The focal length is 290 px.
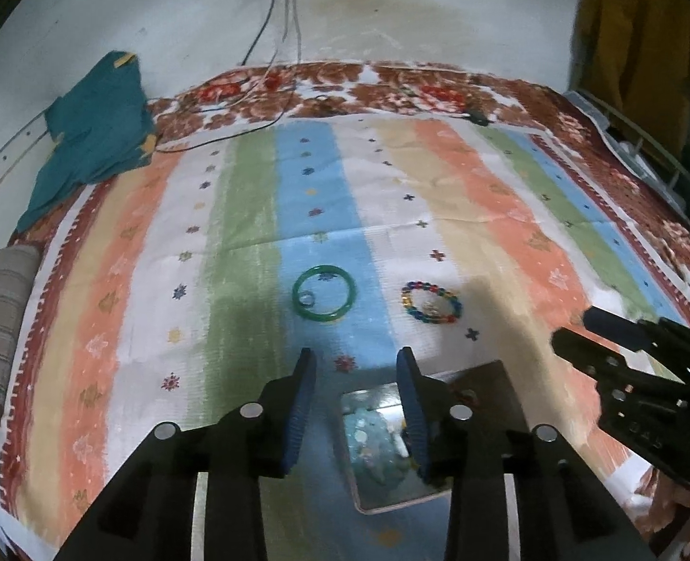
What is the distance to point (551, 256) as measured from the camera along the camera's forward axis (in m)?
0.37

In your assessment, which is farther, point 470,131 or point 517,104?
point 517,104

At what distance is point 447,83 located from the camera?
29.61 inches

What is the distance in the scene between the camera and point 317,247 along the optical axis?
37.4 cm

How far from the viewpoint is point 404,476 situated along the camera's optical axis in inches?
8.17

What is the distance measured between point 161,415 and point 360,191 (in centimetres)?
40.6

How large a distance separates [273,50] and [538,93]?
3.156ft

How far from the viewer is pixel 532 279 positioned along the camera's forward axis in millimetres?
345

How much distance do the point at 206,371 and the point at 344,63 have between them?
0.92 meters

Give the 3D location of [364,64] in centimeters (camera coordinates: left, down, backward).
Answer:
(-5.4, -68.3, -74.5)

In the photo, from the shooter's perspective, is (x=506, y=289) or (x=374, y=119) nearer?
(x=506, y=289)

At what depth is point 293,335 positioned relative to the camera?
29.7 cm

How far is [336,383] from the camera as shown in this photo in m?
0.27

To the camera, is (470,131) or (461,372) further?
(470,131)

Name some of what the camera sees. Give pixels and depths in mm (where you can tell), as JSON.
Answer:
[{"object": "glossy green bangle", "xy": [324, 294]}, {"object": "striped bed cover", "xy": [494, 219], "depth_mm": 412}]

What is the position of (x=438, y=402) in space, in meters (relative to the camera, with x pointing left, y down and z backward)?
(-0.029, 0.038, -0.083)

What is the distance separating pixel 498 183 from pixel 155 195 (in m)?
0.65

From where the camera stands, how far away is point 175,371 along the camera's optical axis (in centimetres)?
26.0
